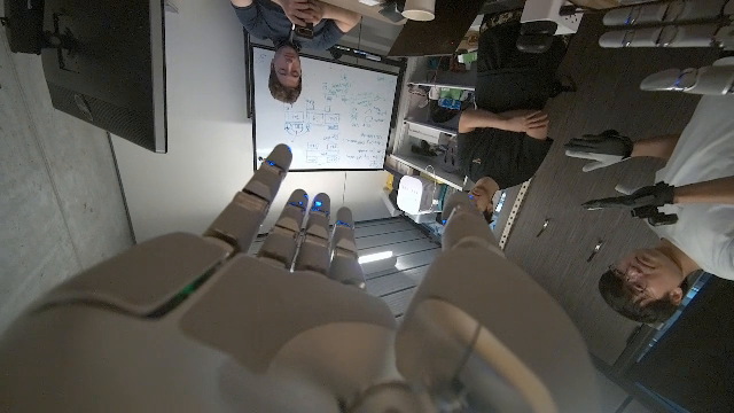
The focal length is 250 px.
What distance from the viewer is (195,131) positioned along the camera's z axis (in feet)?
6.277

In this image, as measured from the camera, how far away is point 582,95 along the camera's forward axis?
1.620 metres

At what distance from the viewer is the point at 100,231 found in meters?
1.468

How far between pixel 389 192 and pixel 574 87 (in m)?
1.657

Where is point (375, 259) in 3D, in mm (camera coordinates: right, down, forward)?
(114, 363, 2109)

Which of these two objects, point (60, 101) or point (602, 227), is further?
point (602, 227)

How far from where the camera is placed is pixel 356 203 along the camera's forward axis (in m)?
2.767

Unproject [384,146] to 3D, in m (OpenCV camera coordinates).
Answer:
(0.213, -0.571, 2.366)

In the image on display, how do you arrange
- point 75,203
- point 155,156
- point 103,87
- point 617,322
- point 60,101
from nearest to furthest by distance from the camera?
point 103,87 < point 60,101 < point 75,203 < point 617,322 < point 155,156

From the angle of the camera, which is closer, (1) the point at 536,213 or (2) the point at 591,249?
(2) the point at 591,249

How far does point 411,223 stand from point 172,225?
7.728 ft

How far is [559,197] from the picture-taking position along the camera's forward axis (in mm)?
1769

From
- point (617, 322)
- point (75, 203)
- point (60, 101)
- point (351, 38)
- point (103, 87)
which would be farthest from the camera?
point (351, 38)

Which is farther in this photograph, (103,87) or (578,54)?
(578,54)

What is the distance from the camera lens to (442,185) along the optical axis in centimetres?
216.9

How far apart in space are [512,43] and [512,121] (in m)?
0.375

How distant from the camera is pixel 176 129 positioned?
185.3 cm

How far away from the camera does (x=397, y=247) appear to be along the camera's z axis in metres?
2.589

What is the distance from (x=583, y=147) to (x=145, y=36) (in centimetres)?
133.9

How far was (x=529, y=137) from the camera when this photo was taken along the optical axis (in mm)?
1425

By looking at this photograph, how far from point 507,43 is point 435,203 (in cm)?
116.9

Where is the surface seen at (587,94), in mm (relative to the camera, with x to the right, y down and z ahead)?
(1422, -686, 1599)

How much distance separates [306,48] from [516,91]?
4.473ft
